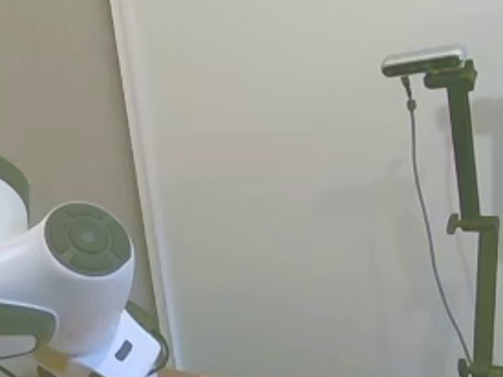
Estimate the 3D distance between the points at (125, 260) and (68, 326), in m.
0.08
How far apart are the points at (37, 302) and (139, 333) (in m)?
0.15
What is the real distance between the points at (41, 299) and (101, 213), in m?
0.08
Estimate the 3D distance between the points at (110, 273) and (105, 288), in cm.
1.4
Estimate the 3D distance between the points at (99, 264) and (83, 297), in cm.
3.2
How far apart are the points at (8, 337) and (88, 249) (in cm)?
9.7
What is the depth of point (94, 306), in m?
0.58
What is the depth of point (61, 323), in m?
0.60
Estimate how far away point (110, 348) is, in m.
0.67
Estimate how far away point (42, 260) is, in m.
0.55
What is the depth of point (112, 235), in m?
0.57
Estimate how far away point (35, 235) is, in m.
0.56
